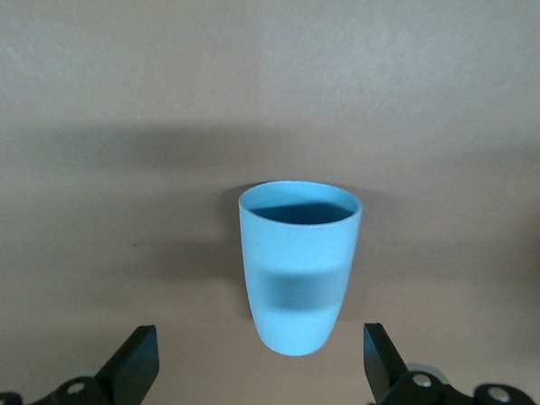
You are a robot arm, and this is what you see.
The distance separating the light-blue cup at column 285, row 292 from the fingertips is 6cm.
